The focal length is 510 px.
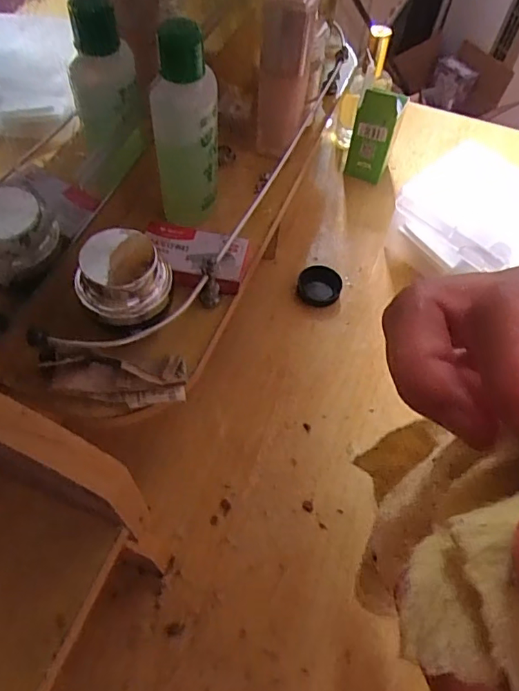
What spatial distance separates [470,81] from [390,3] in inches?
14.60

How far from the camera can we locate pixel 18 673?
0.168 m

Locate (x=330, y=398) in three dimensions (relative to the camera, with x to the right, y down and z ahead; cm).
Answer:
(5.7, 4.3, 40.8)

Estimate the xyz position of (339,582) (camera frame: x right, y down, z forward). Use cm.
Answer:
(5.3, 15.7, 33.6)

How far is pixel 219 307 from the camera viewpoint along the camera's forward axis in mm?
324

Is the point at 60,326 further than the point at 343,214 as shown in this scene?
No

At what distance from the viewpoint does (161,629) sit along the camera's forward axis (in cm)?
31.7

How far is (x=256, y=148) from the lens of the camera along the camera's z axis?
0.407 metres

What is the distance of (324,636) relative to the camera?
320 mm

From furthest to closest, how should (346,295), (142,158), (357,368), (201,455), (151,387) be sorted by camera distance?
(346,295), (357,368), (201,455), (142,158), (151,387)

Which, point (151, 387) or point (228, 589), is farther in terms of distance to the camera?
point (228, 589)

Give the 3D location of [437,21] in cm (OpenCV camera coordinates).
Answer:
(49.1, -89.4, 139.6)

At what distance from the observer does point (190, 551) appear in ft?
1.120

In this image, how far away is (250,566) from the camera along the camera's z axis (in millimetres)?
340

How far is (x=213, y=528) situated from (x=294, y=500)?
0.198ft

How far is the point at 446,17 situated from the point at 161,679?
1.649 m

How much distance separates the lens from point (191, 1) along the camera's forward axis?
387mm

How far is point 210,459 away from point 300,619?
0.397 ft

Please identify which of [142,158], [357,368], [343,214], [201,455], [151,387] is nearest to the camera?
[151,387]

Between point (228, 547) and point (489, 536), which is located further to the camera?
point (228, 547)

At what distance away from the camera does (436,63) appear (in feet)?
4.729

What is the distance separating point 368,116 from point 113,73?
0.276 metres

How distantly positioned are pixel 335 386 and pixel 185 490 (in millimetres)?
145
